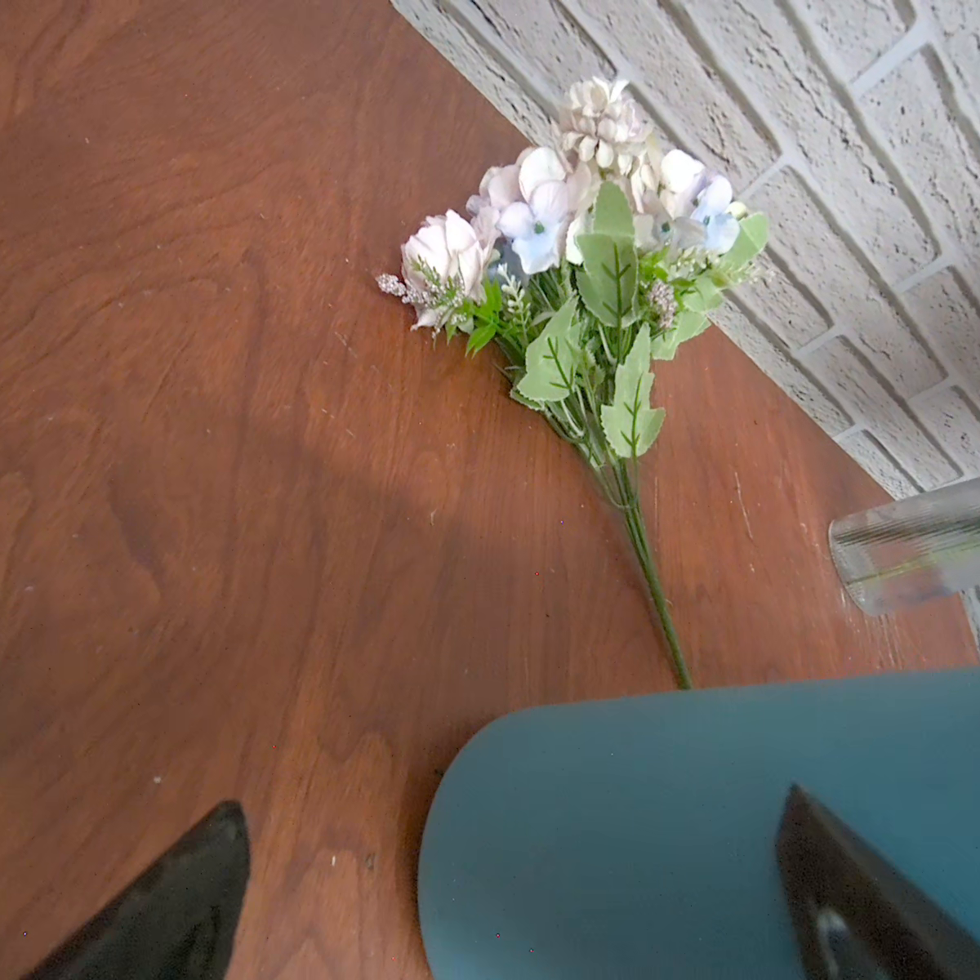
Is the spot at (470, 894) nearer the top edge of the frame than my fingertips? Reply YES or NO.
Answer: NO
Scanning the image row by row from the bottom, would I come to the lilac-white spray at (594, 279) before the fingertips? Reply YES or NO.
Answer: NO
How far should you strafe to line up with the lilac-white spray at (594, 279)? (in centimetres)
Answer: right: 4 centimetres
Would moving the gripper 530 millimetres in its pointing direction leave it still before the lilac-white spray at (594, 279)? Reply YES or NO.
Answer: NO
